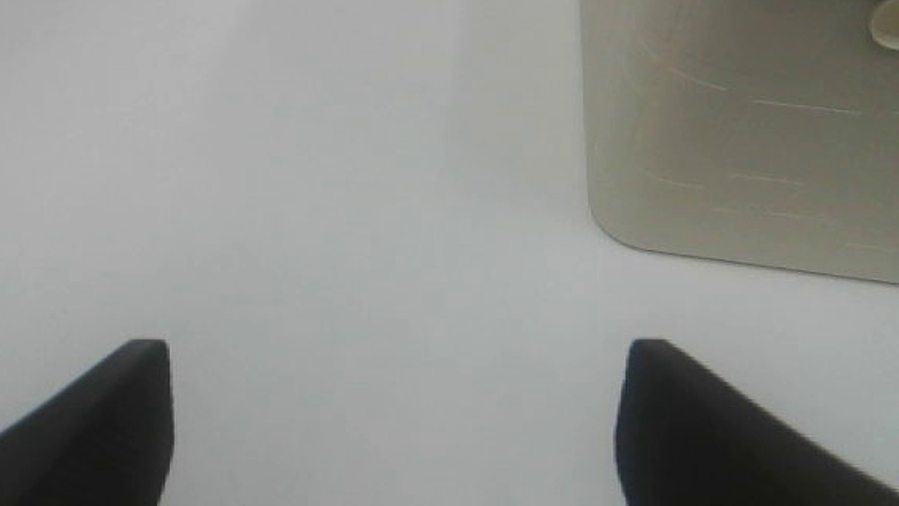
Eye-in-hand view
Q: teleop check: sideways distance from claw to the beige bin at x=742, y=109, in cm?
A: Estimate: 15.9 centimeters right.
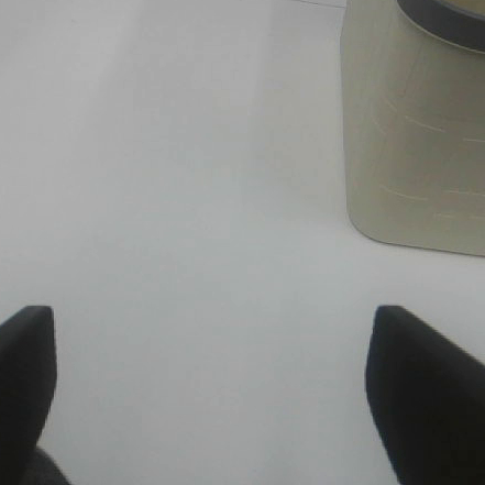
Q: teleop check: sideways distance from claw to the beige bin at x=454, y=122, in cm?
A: Estimate: 15.1 centimeters right.
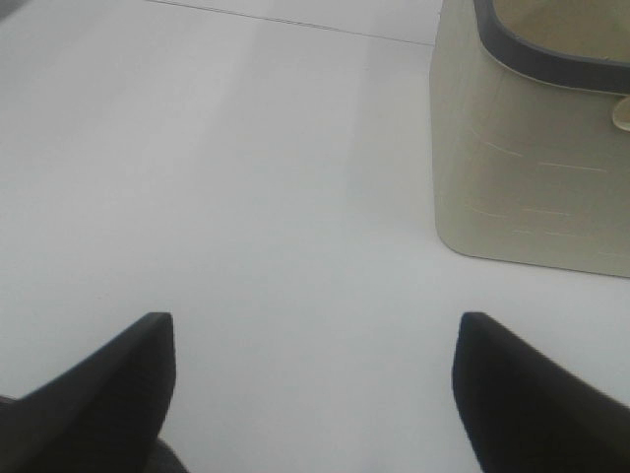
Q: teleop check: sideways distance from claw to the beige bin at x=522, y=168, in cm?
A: Estimate: 15.2 centimeters right.
